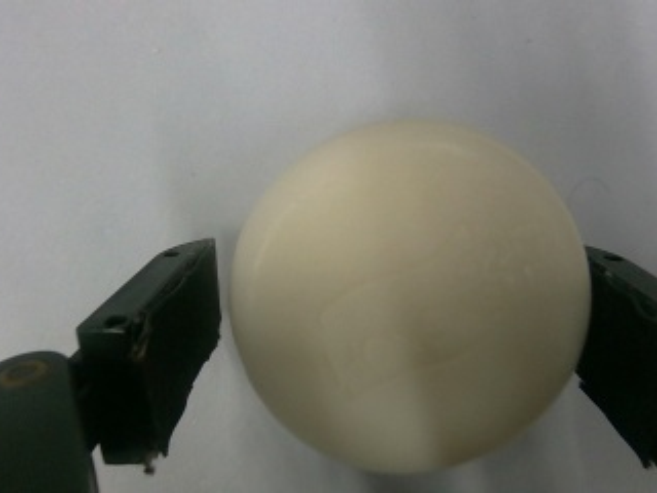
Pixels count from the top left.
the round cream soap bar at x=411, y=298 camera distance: 7.5 cm
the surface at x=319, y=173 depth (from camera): 7.6 cm
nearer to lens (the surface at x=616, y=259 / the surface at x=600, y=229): the surface at x=616, y=259
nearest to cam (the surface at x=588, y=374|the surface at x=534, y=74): the surface at x=588, y=374
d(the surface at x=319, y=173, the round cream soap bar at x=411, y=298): 2.6 cm
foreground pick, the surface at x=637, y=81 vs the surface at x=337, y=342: the surface at x=337, y=342
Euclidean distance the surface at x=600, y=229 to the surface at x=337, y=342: 7.9 cm
